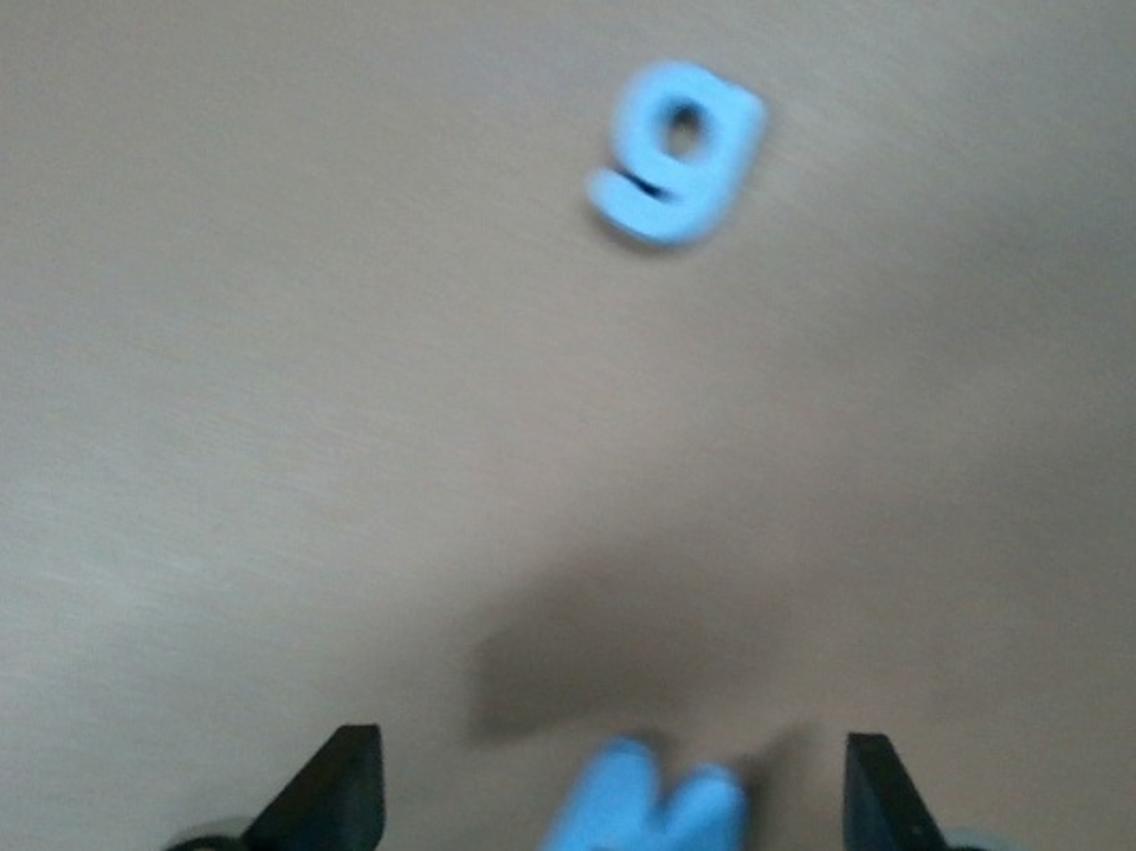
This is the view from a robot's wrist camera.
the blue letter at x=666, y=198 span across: 2.6 centimeters
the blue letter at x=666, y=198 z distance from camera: 15.7 centimeters
